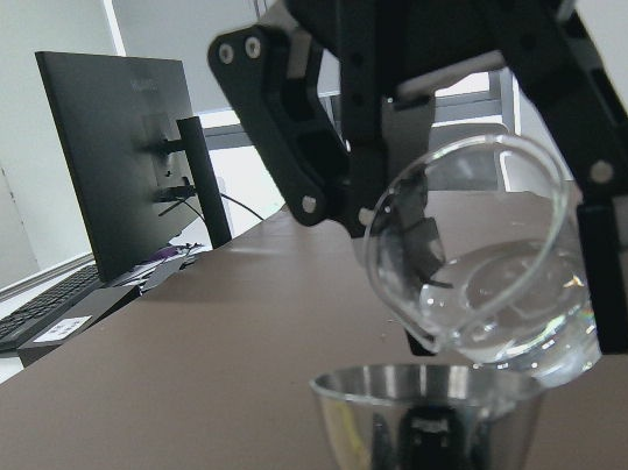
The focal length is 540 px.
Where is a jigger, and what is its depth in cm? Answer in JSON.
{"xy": [428, 439], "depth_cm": 12.1}
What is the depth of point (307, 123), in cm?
16.3
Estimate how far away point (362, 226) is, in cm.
15.9
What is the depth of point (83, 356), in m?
0.634
